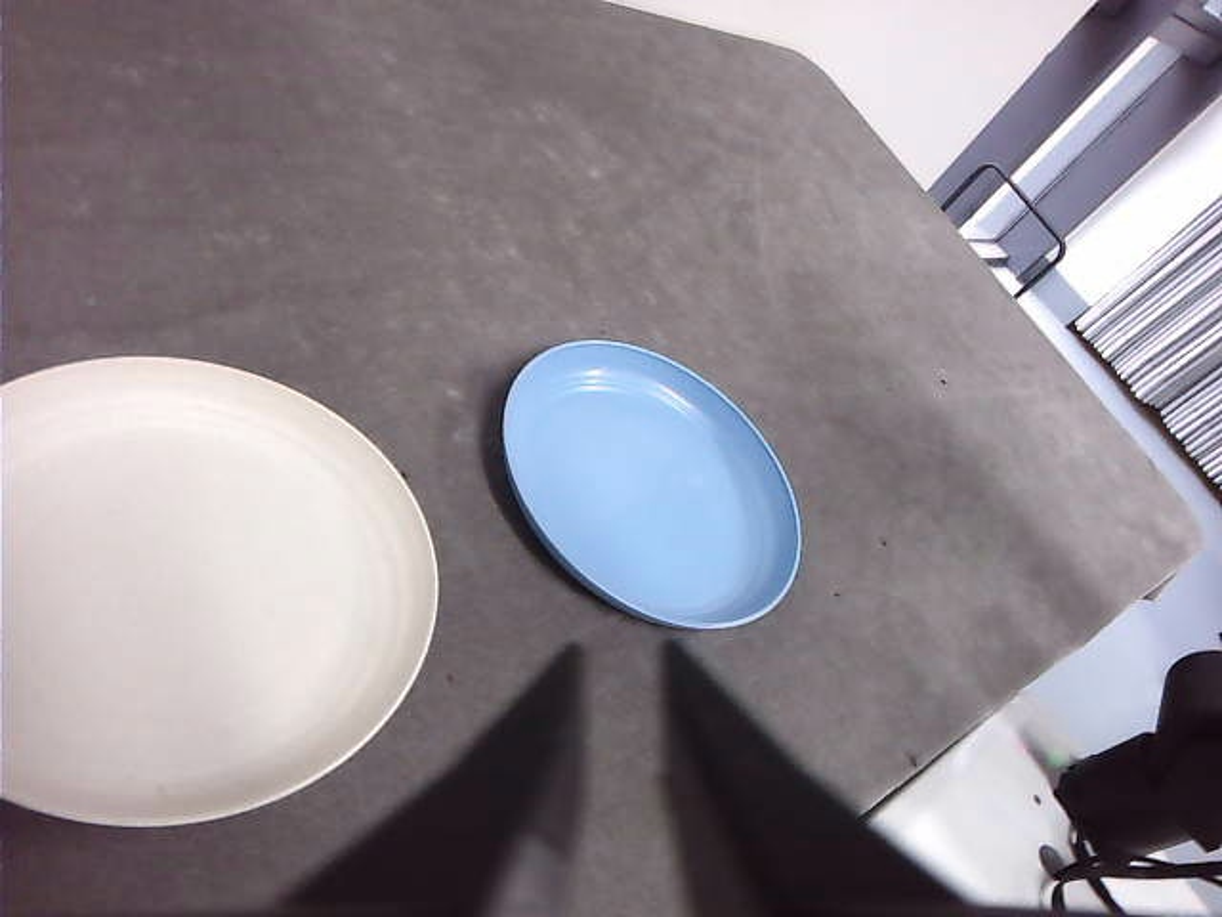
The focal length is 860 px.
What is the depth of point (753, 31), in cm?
111.8
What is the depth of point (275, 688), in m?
0.350
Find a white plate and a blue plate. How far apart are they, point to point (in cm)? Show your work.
White plate: pixel (222, 568), depth ≈ 36.8 cm
Blue plate: pixel (652, 486), depth ≈ 52.0 cm
Difference across the image ≈ 18.9 cm
Depth difference = 52.0 − 36.8 = 15.2 cm
Straight-line distance = √(difference across the image² + depth difference²) = √(18.9² + 15.2²) = 24.3 cm
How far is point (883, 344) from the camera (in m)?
0.792
